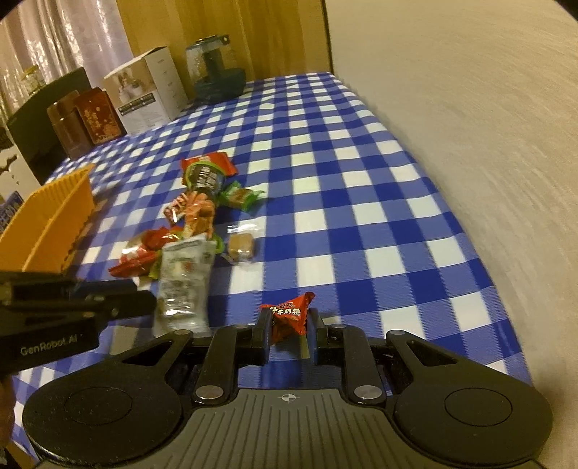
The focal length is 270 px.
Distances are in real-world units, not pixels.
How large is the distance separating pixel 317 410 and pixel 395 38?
14.20 inches

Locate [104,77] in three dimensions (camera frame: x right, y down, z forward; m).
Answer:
(-1.103, -1.044, 1.075)

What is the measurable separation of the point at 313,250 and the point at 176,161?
0.937 feet

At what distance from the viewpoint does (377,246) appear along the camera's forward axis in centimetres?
21.2

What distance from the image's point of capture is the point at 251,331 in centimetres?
9.6

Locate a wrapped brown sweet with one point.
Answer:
[241,247]

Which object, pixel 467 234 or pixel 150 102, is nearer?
pixel 467 234

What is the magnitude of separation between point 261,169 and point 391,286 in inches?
8.23

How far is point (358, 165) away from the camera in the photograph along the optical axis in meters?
0.287

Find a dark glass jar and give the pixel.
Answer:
(217, 72)

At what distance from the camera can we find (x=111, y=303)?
0.155m

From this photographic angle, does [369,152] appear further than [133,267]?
Yes

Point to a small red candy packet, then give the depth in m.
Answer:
(289,316), 0.132 m

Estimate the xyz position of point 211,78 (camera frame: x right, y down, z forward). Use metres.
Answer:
(-0.164, -0.369, 0.472)

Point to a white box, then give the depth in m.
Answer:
(148, 90), 0.446 m

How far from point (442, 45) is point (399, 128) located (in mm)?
161

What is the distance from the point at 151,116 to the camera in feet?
1.614

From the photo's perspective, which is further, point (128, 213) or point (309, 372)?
point (128, 213)

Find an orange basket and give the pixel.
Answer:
(54, 213)

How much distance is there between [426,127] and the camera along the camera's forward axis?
0.240 metres

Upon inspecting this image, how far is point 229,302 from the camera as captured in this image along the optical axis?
0.202 m

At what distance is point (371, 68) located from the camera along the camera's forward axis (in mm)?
343

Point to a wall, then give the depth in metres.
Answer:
(470,108), 0.154 metres
